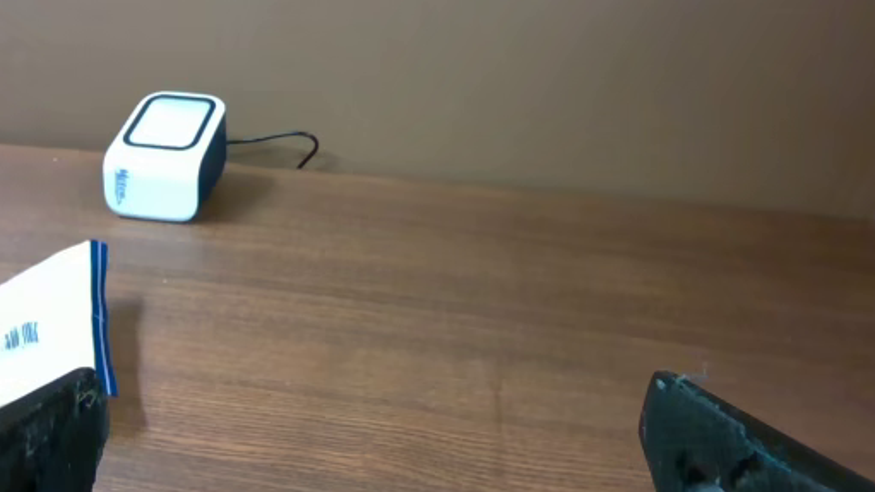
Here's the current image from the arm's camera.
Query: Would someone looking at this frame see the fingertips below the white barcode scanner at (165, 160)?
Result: Yes.
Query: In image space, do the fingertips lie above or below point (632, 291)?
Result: Below.
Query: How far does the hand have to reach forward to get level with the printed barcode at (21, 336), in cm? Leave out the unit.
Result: 16.8
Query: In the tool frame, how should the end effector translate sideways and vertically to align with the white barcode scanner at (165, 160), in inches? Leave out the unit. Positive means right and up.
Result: -7.4, -4.2
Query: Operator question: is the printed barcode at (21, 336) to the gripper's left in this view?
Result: Yes.
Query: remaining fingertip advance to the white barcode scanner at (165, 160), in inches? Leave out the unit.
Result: 15.2
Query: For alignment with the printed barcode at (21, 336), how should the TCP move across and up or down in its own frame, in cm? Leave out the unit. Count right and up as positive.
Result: -19.4, -12.6
